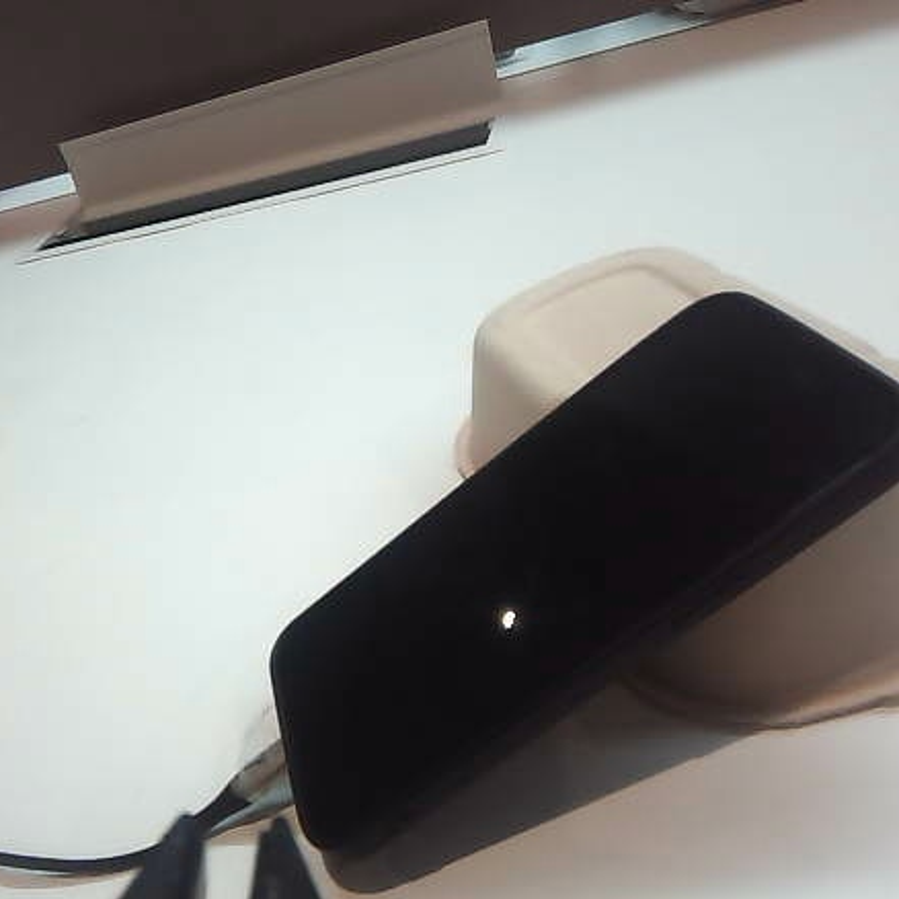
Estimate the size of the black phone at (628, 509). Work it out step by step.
Actual size ~ 16.0 cm
Endpoints: (285, 750), (852, 353)
Apparent size = sqrt((852 - 285)**2 + (750 - 353)**2) = 692 px
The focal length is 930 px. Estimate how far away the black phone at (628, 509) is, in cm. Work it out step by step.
Depth = focal length * actual size / apparent size = 930 * 16.0 / 692 = 21.5 cm
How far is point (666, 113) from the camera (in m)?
0.558
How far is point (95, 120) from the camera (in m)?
0.813
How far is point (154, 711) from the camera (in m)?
0.297
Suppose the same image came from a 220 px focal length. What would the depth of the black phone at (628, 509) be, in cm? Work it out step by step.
Depth = focal length * actual size / apparent size = 220 * 16.0 / 692 = 5.1 cm
